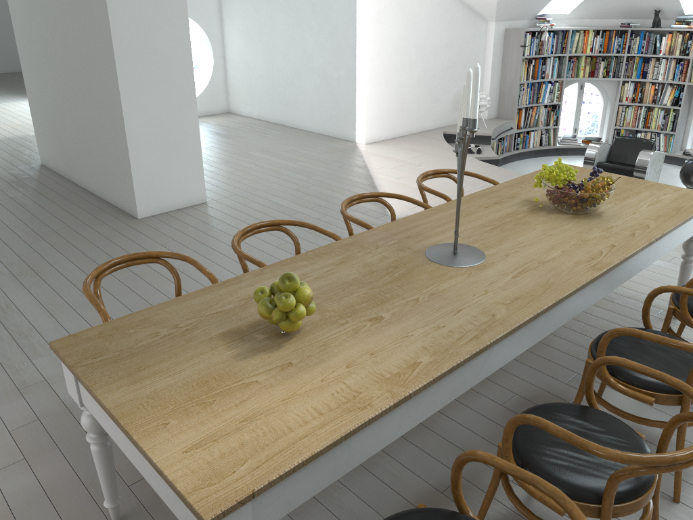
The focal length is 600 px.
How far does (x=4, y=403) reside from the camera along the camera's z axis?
2.99 m

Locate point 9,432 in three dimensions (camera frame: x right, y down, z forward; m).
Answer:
(-1.57, 0.89, 2.79)

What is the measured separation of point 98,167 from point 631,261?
489 centimetres

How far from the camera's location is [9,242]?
4925 mm

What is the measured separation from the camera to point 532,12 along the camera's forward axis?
30.4 feet

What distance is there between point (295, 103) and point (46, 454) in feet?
23.0

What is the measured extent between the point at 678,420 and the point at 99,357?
6.08 ft

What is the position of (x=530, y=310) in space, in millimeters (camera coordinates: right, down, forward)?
(673, 251, 2197)

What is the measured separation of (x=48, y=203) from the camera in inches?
230

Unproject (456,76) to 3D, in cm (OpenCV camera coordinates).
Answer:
(165, -249, 900)

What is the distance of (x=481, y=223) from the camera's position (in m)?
3.03

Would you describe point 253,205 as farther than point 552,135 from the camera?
No

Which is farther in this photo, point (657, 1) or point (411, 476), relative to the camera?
point (657, 1)

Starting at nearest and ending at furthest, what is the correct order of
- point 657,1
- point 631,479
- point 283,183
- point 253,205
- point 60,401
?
point 631,479
point 60,401
point 253,205
point 283,183
point 657,1

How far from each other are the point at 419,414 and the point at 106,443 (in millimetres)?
1140

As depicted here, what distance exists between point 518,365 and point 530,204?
2.89 ft

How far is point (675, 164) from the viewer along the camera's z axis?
31.5 feet

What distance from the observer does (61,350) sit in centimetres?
197

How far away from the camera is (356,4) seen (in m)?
7.52

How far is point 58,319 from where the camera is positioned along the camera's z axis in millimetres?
3750

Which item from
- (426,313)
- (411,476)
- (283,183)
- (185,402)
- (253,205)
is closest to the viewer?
(185,402)

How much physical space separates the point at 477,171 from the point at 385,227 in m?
4.11

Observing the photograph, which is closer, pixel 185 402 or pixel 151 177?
pixel 185 402
